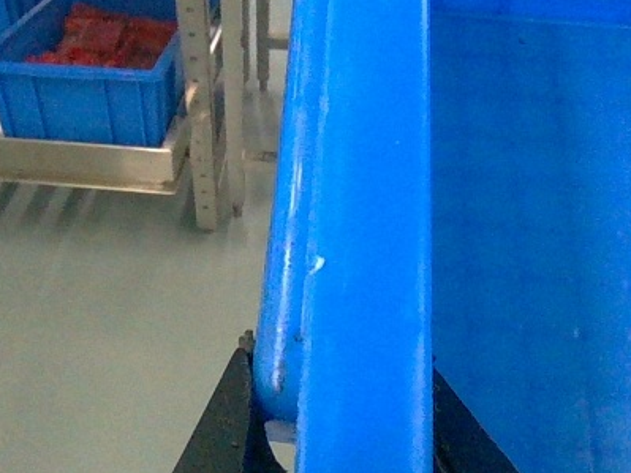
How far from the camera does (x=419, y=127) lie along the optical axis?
84mm

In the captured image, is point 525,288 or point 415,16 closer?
point 415,16

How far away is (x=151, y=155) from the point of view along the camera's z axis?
1073 millimetres

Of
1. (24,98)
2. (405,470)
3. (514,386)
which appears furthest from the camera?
(24,98)

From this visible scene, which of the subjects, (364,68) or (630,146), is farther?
(630,146)

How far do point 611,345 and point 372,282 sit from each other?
20.3cm

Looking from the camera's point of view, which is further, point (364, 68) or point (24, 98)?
point (24, 98)

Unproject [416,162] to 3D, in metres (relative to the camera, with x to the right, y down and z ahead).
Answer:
(0.013, -0.009, 0.082)

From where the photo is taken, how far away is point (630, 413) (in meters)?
0.24

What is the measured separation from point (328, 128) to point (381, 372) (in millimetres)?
33

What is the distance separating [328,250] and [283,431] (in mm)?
24

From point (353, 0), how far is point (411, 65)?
0.01 m

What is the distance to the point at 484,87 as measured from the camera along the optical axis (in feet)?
0.94

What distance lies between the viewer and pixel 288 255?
0.08m

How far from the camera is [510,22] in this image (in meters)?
0.30

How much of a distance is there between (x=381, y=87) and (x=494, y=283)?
0.18m

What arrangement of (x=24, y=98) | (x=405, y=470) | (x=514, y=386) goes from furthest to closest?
(x=24, y=98) → (x=514, y=386) → (x=405, y=470)

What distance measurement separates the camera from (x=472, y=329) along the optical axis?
24.1 centimetres

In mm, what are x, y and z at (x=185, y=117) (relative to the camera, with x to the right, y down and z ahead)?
(-243, -223, 1183)

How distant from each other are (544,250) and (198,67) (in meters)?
0.97

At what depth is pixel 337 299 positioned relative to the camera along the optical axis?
7.6 cm

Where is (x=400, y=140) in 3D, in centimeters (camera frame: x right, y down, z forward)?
(1.1, -1.3, 8.3)

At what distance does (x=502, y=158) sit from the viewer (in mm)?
273
